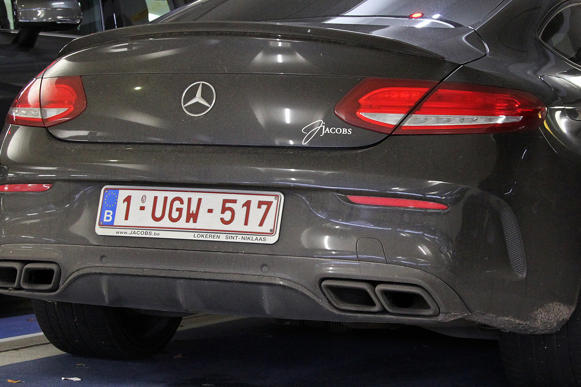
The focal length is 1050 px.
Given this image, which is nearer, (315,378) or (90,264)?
(90,264)

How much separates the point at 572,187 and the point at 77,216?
4.69 feet

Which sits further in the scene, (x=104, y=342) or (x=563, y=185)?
(x=104, y=342)

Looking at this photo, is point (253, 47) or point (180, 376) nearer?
point (253, 47)

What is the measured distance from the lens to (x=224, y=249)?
290 centimetres

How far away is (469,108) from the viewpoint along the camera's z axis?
2.81 meters

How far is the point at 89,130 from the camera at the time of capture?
3.11 meters

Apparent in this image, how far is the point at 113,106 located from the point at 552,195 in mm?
1291

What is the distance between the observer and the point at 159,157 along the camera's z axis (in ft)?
9.80

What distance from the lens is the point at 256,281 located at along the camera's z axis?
2.87 metres

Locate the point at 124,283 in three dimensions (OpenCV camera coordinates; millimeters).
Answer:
(-471, 253, 3045)

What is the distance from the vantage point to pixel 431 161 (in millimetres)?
2766

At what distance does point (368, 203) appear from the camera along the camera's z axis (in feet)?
9.11

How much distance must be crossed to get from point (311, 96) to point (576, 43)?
1268 millimetres

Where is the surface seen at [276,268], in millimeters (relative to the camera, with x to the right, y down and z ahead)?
(-38, 201, 2850)

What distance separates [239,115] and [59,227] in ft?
2.07

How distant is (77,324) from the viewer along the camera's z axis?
12.5ft

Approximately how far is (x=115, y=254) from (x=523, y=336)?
1259 mm

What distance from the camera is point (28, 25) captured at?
4615 millimetres

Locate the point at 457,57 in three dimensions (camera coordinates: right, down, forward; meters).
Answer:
(0.47, -0.38, 2.91)

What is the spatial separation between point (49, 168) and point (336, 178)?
0.89 metres
